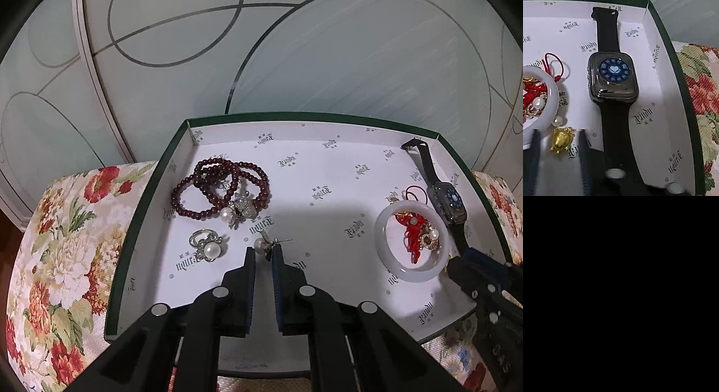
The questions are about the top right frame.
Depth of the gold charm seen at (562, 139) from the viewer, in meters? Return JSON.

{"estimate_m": 0.132}

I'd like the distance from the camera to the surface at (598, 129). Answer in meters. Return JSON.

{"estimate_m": 0.148}

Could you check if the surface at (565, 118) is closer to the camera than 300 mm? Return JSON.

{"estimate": true}

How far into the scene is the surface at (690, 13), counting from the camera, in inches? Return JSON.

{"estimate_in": 10.1}

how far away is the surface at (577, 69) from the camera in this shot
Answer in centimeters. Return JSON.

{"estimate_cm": 17.7}

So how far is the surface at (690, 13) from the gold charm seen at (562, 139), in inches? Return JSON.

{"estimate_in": 9.4}

